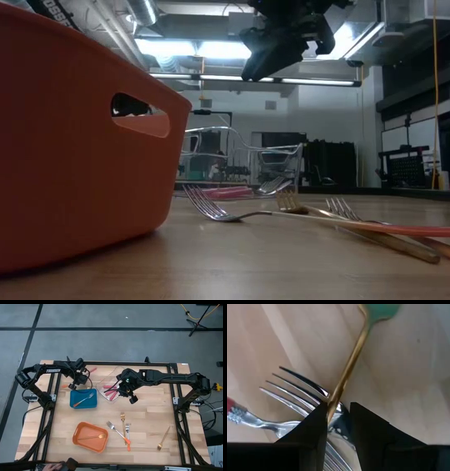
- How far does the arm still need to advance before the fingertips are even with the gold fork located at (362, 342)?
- 1 cm
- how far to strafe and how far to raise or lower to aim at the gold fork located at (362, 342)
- Right 2 cm and up 4 cm
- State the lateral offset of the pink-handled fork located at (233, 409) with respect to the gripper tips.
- Left 6 cm
